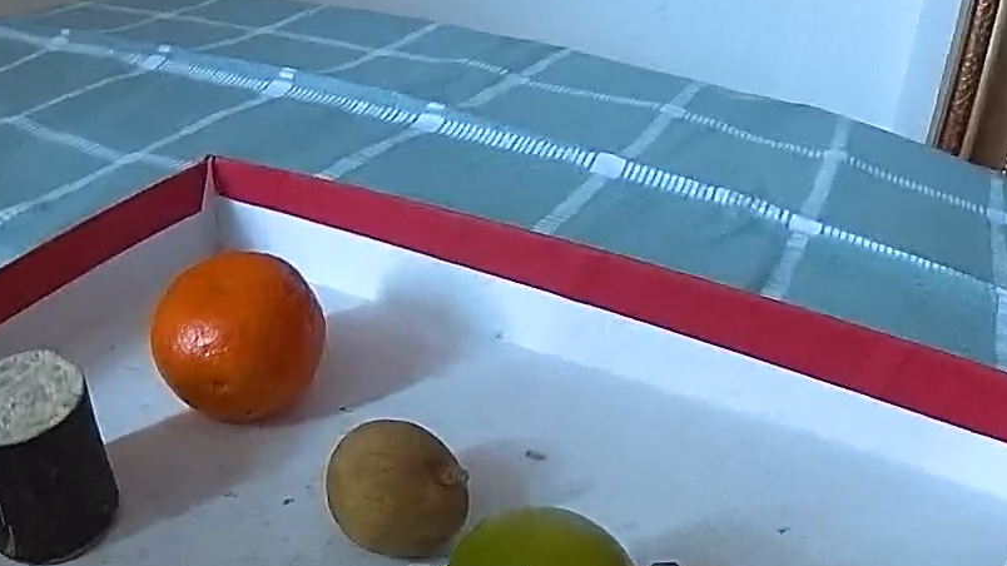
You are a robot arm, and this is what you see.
Relative to the orange near (x=237, y=336), tell me if the dark cut cylinder is right or left in the image.
a: left
b: right
Answer:
a
To place the tan longan-like fruit near (x=395, y=482) at the red box near (x=676, y=286), would a person move it down or up in the picture?
a: down
b: up
Answer:
b
Getting the dark cut cylinder to the red box near (x=676, y=286) means moving it which way on screen, right or left?
a: left
b: right
Answer:
b
Would the tan longan-like fruit near (x=395, y=482) be narrow enough for fingers opened to 0.02 m?
a: Yes
b: No
Answer:
b
Looking at the picture, would you say the dark cut cylinder is left or right of the tan longan-like fruit near (x=395, y=482)?
a: right
b: left
Answer:
b
